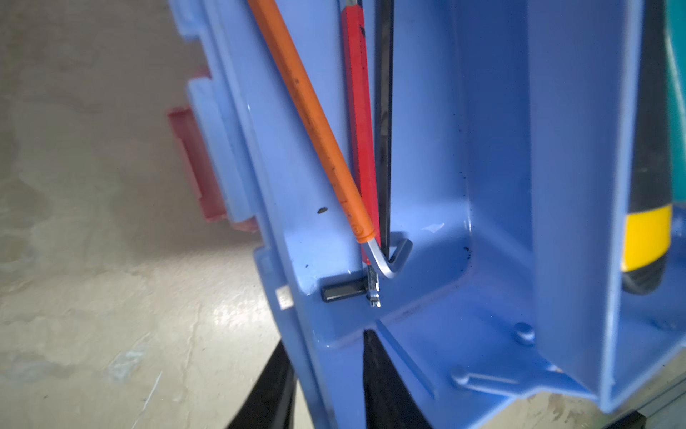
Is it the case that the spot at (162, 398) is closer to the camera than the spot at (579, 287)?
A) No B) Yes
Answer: A
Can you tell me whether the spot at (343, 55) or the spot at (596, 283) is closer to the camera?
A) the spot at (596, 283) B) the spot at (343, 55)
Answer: A
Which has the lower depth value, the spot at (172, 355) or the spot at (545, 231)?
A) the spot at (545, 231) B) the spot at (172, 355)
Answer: A
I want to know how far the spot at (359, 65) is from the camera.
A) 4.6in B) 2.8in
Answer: A
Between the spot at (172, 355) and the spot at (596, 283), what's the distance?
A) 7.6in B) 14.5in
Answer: A
